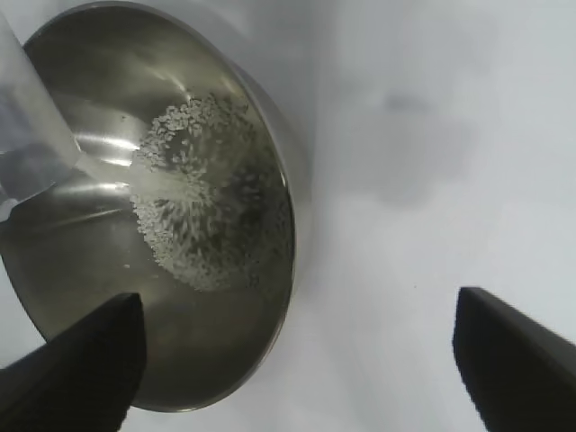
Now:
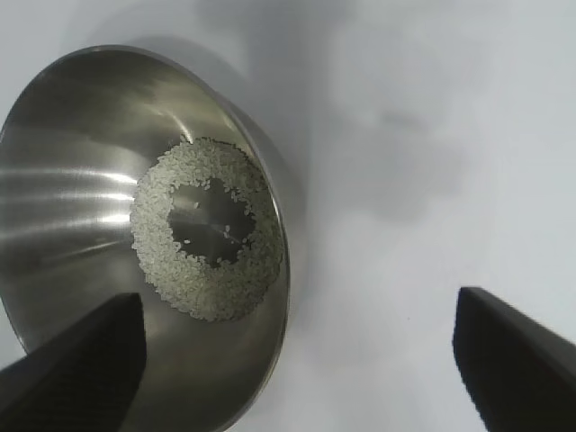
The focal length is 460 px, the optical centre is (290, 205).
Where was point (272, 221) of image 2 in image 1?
[278, 192]
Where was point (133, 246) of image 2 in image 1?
[134, 212]
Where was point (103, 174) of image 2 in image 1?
[105, 139]
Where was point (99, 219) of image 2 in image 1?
[100, 185]
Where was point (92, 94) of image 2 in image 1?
[89, 54]
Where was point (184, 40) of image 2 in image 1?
out of view
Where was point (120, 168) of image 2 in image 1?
[120, 133]
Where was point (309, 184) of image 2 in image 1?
[314, 152]
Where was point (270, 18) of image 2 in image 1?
out of view
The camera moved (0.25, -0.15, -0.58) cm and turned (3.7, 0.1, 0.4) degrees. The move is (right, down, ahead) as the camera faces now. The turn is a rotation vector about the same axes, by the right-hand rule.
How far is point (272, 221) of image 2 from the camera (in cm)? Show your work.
Match in image 1: (278, 192)
Lens distortion: small
With the camera's turn undone = (278, 192) rotated by (-3.7, -0.1, -0.4) degrees = (277, 222)
Disparity in x = 277 − 272 = 5 px, too small to triangulate
Depth by eye ≈ 28.2 cm
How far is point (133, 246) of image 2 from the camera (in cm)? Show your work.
Match in image 1: (134, 212)
Lens distortion: small
With the camera's turn undone = (134, 212) rotated by (-3.7, -0.1, -0.4) degrees = (133, 243)
Disparity in y = 243 − 246 = -3 px, too small to triangulate
Depth by eye ≈ 31.4 cm
